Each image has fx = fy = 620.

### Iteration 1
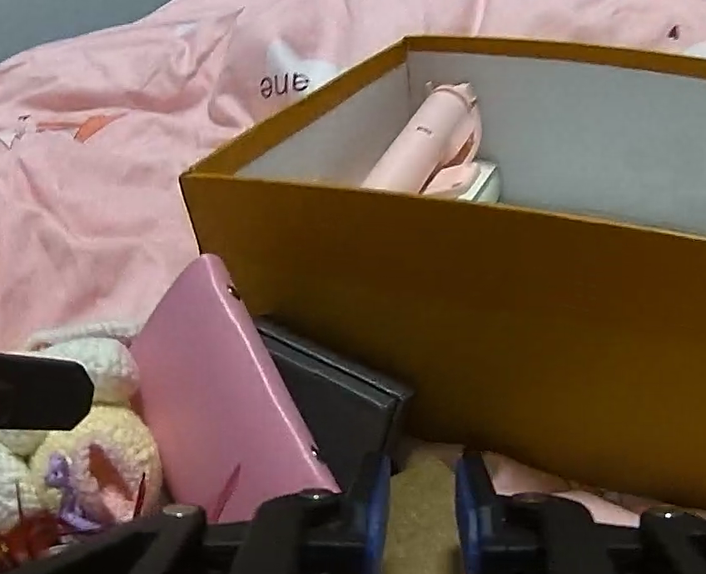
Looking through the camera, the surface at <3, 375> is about 0.135 m away.

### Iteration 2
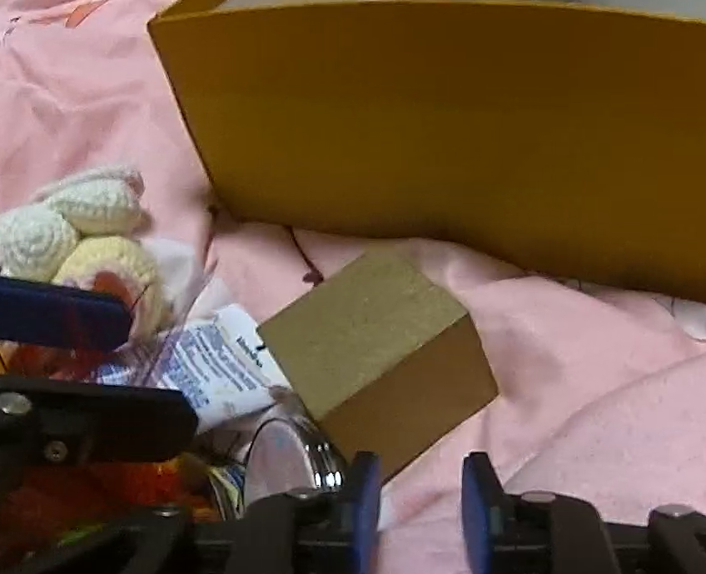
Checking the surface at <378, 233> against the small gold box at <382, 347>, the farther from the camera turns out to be the surface at <378, 233>.
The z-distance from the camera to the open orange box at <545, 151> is 0.203 m.
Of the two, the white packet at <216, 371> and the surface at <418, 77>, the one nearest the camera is the surface at <418, 77>.

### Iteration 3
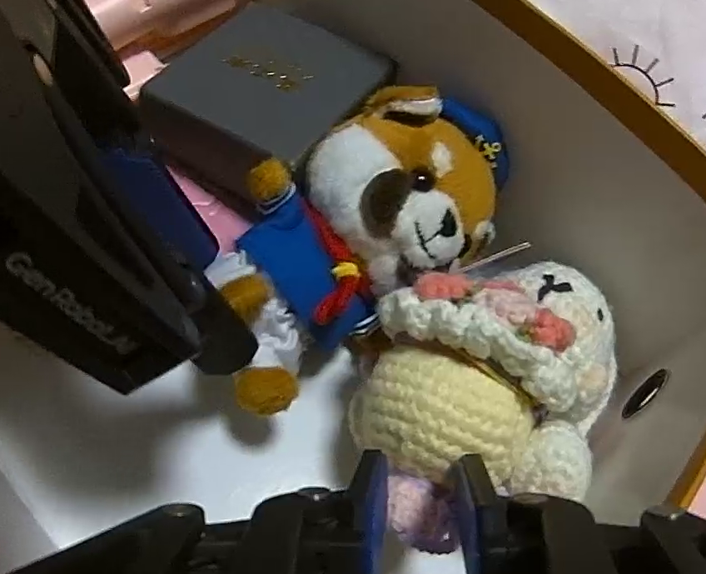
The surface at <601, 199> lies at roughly 0.200 m from the camera.
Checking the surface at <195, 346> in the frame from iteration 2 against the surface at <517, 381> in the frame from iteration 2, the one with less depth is the surface at <517, 381> in the frame from iteration 2.
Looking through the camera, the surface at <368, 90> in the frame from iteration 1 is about 0.353 m away.
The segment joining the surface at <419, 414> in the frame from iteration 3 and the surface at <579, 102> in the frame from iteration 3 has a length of 0.111 m.
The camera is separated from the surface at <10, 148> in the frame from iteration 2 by 0.305 m.
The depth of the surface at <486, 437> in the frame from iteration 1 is 0.235 m.
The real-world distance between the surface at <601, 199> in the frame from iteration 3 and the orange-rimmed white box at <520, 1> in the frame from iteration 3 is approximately 0.073 m.
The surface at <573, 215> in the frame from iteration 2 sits 0.215 m from the camera.
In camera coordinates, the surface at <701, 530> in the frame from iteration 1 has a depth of 0.074 m.
